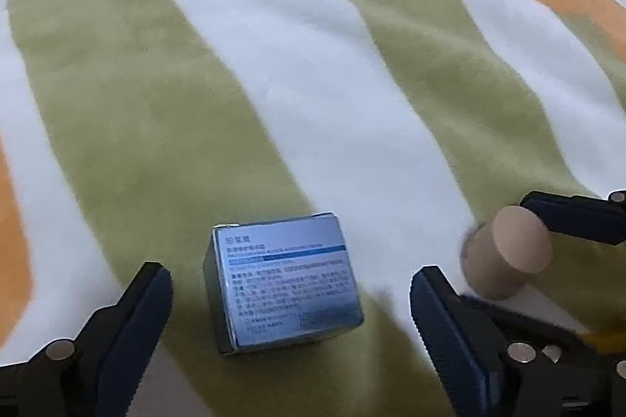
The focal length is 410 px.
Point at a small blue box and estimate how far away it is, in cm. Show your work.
Position in the image: (279, 281)
Edge pixels: (272, 221), (291, 344)
Size in pixels = sqrt((291 - 272)**2 + (344 - 221)**2) = 124 px
Actual size ~ 3.3 cm
Distance from the camera = focal length * actual size / size in pixels = 410 * 3.3 / 124 = 10.9 cm
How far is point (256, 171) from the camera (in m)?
0.14
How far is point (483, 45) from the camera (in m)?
0.19
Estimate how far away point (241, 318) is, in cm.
9.6
